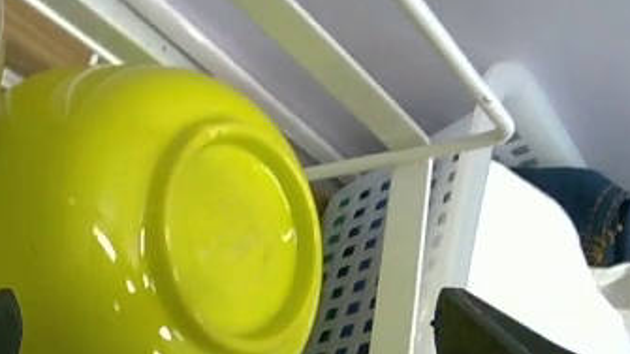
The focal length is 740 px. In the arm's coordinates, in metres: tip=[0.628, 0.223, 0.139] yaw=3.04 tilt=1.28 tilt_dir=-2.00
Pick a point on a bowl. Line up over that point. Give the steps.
Bowl: at (138, 204)
Spot straight below the gripper: (150, 316)
Gap right in the image: about -0.006 m
Gap up in the image: about 0.025 m
Image right, in the arm's axes = (cos(yaw), sin(yaw)) = (cos(3.04), sin(3.04)) = (-0.995, 0.101)
Image up, in the arm's axes = (-sin(yaw), cos(yaw)) = (-0.101, -0.995)
Move = gap right * image right + gap up * image up = -0.006 * (-0.995, 0.101) + 0.025 * (-0.101, -0.995) = (0.003, -0.025) m
New position = tip + move = (0.628, 0.223) + (0.003, -0.025) = (0.631, 0.198) m
Distance to move = sqrt(0.003^2 + (-0.025)^2) = 0.025 m
Already lined up (within 0.02 m)? 0.025 >= 0.02, so no
